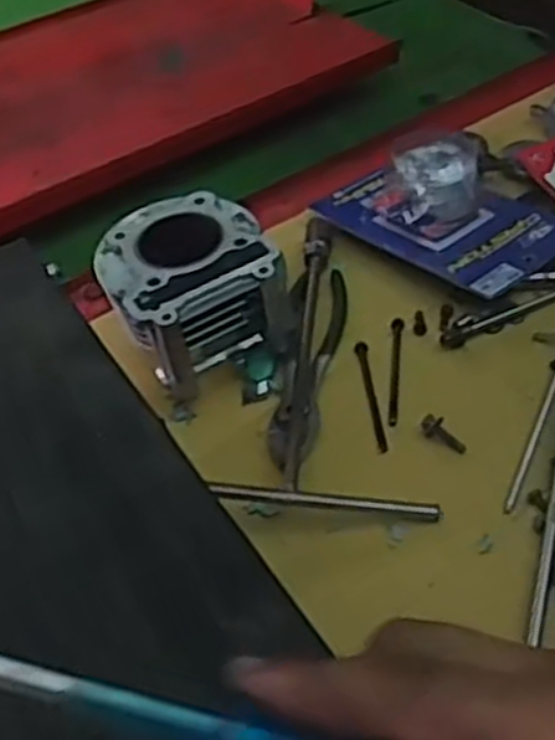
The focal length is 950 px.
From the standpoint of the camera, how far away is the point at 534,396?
0.66m

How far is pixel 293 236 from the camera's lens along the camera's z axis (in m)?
0.81

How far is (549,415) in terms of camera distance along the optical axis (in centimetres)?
63.8

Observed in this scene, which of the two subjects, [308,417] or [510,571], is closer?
[510,571]

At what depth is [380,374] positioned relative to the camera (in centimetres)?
69.0

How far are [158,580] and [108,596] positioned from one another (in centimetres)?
2.1

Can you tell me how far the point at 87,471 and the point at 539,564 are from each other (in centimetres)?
27.0

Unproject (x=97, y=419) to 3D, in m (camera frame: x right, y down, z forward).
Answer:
(-0.087, 0.023, 0.477)

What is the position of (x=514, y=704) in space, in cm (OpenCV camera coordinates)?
(6.1, 8.5, 24.3)

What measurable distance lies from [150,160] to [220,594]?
1.74 meters

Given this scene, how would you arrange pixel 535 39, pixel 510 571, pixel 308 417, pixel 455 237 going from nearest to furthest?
1. pixel 510 571
2. pixel 308 417
3. pixel 455 237
4. pixel 535 39

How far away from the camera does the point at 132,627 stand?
1.265ft

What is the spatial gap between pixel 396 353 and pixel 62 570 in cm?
35.1

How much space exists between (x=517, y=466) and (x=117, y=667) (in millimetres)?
332

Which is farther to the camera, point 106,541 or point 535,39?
point 535,39

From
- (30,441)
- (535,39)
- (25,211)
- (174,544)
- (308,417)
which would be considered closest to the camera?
(174,544)

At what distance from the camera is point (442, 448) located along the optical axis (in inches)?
25.00

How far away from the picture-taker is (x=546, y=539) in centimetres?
56.1

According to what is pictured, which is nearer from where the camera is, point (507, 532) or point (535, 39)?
point (507, 532)

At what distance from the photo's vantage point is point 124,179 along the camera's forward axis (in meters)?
2.03

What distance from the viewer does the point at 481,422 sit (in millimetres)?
641

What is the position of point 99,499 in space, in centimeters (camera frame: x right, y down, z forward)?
(-7.9, 5.8, 44.1)
